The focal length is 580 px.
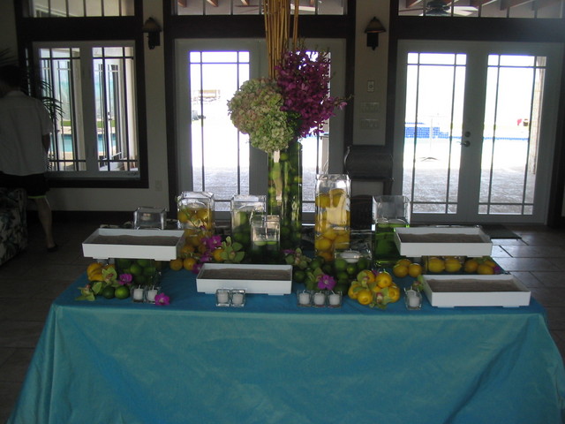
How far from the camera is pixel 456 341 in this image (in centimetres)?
195

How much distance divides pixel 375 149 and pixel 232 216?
12.2 feet

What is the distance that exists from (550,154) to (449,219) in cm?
128

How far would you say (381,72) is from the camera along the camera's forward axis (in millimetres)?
5941

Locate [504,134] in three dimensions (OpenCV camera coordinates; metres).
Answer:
(2.38, -0.83, 6.20)

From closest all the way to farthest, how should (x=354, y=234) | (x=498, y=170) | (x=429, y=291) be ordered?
(x=429, y=291), (x=354, y=234), (x=498, y=170)

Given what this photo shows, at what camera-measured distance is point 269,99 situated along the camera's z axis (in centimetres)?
224

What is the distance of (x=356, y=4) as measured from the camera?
19.1 ft

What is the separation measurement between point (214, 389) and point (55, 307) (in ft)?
2.02

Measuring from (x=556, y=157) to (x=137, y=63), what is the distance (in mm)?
4567

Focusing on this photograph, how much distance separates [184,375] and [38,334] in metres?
1.88

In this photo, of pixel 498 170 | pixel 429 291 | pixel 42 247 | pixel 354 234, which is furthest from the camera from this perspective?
pixel 498 170

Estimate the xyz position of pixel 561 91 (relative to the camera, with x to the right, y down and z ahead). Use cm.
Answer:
(293, -127, 606)

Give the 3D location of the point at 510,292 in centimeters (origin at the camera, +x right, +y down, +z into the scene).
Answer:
(77, 27, 195)

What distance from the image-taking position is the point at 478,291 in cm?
198

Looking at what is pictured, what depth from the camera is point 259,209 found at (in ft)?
8.14

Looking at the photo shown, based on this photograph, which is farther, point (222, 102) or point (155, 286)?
point (222, 102)

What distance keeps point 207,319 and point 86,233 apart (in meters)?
4.29

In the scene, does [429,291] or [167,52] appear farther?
[167,52]

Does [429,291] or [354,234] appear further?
[354,234]

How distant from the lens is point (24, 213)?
5.16 meters

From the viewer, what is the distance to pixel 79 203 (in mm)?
6387

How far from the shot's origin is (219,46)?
6.06 m
